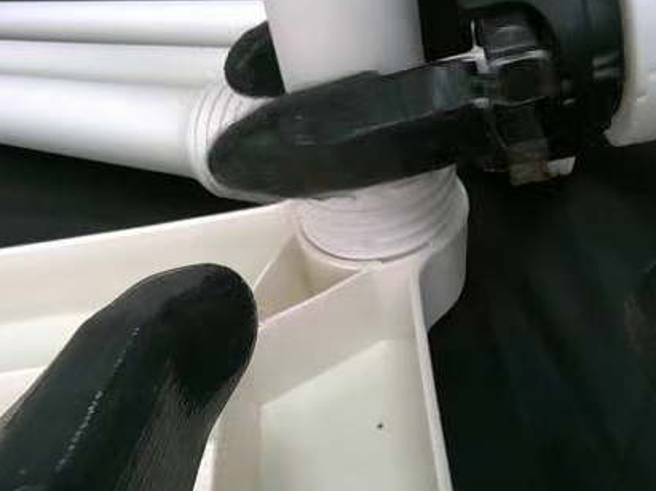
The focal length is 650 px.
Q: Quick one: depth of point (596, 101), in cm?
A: Approximately 15.0 centimetres
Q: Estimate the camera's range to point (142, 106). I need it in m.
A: Approximately 0.286 metres
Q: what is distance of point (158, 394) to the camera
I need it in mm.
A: Approximately 69 millimetres
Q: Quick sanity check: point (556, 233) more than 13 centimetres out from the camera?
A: Yes
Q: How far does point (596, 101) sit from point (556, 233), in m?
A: Approximately 0.099 metres
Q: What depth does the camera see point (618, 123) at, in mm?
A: Approximately 155 millimetres
